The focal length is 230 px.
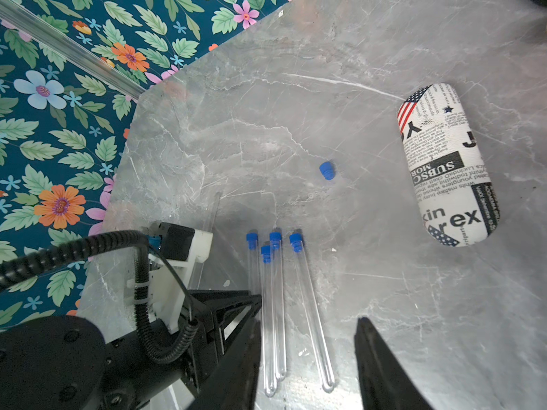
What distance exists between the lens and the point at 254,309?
0.955 feet

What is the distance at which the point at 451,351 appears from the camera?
18.4 centimetres

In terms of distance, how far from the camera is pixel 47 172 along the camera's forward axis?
659 mm

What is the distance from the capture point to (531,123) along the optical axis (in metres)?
0.18

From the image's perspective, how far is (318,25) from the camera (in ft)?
1.29

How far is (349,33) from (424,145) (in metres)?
0.24

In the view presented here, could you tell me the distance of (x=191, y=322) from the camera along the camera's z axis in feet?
0.71

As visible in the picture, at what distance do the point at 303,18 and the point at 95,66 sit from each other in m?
0.65

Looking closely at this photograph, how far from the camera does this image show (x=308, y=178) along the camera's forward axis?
0.32 m

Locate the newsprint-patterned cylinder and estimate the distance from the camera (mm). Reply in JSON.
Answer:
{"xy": [449, 163], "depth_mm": 187}

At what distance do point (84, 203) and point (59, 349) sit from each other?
67.0 cm

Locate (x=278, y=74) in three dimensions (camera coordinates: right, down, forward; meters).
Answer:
(0.012, -0.224, 0.418)

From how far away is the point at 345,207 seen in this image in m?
0.28

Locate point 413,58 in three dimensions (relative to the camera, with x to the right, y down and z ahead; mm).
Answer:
(181, -177, 273)

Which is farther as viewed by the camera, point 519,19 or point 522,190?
point 519,19

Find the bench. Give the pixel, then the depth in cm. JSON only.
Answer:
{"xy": [353, 70], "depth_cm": 32.3}

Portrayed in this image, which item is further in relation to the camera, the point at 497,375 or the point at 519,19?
the point at 519,19

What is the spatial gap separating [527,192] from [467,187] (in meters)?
0.06

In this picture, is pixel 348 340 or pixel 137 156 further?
pixel 137 156
